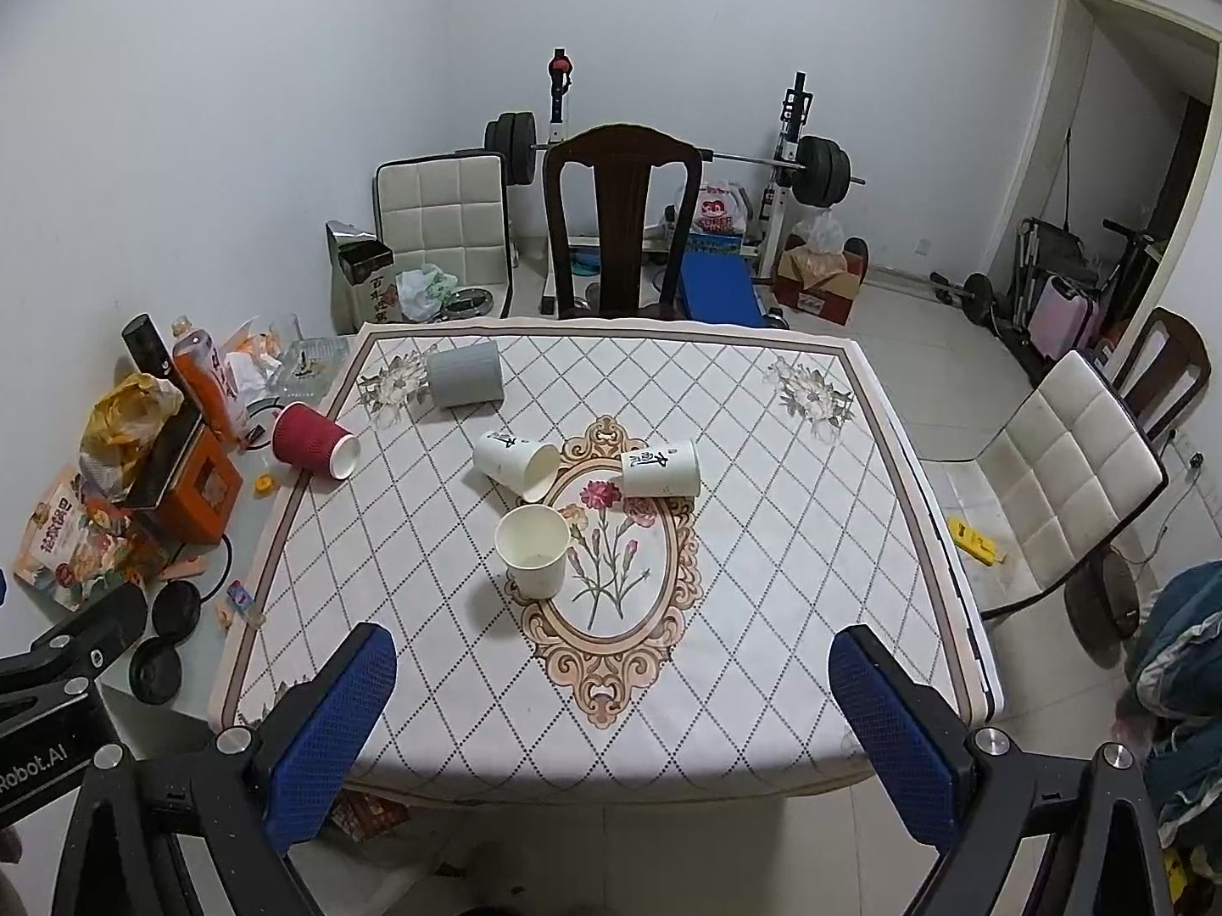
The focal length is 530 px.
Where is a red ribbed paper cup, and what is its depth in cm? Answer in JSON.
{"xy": [306, 440], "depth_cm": 60.6}
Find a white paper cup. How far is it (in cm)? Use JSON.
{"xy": [532, 539], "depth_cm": 52.9}
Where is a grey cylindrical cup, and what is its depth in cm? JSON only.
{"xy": [466, 375], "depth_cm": 68.9}
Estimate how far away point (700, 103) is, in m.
1.918
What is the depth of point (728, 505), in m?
0.649
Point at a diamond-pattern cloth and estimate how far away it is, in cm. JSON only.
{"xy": [806, 551], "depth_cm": 60.9}
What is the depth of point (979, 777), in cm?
6.2
